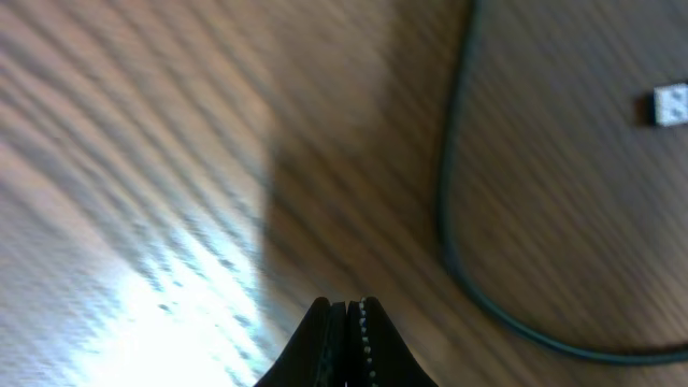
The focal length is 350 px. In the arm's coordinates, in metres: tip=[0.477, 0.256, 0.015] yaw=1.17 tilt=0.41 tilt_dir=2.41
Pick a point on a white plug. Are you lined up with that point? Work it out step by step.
White plug: at (670, 95)
Spot straight below the gripper: (334, 290)
Offset right in the picture ≈ 0.118 m
Offset up in the picture ≈ 0.067 m
Picture right, in the arm's axes = (cos(yaw), sin(yaw)) = (cos(1.17), sin(1.17)) = (0.390, 0.921)
Picture up, in the arm's axes = (-sin(yaw), cos(yaw)) = (-0.921, 0.390)
Move = offset right × picture right + offset up × picture up = 0.118 × (0.390, 0.921) + 0.067 × (-0.921, 0.390) = (-0.016, 0.135) m
New position = tip + move = (0.477, 0.256) + (-0.016, 0.135) = (0.461, 0.391) m
Length of the move = √((-0.016)² + 0.135²) = 0.136 m
Lined up (within 0.02 m)? 0.136 ≥ 0.02, so no
